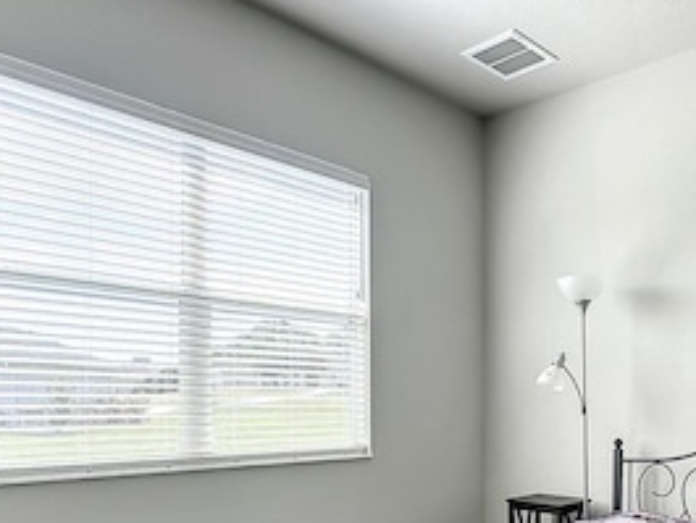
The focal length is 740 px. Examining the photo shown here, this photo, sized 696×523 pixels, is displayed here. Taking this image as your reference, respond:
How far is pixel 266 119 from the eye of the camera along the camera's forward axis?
12.3 ft

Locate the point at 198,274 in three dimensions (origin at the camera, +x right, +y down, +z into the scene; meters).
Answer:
(-0.60, 0.09, 3.41)

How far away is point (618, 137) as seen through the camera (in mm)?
3965

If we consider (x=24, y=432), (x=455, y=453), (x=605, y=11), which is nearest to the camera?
(x=24, y=432)

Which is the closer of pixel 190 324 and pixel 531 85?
pixel 190 324

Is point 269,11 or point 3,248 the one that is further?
point 269,11

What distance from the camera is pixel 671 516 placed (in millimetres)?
3317

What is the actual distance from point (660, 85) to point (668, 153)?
1.20ft

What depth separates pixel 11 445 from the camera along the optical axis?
2831mm

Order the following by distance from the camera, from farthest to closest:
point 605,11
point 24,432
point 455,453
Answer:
1. point 455,453
2. point 605,11
3. point 24,432

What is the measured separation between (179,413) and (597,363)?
211 cm

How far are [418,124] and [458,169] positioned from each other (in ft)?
1.22

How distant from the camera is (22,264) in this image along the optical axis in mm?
2957

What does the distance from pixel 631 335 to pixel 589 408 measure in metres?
0.47

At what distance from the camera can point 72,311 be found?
9.98ft

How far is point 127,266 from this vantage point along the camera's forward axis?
321 centimetres

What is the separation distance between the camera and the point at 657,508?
341cm

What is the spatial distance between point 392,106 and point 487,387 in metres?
1.69

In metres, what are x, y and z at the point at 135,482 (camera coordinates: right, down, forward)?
(-0.82, 0.90, 3.08)

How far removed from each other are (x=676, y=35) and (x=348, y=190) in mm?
1790

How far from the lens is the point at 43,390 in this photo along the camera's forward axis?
2928 mm

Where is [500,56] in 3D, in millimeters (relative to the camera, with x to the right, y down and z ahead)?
(816, -1030, 3967)

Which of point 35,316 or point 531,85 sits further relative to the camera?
point 531,85
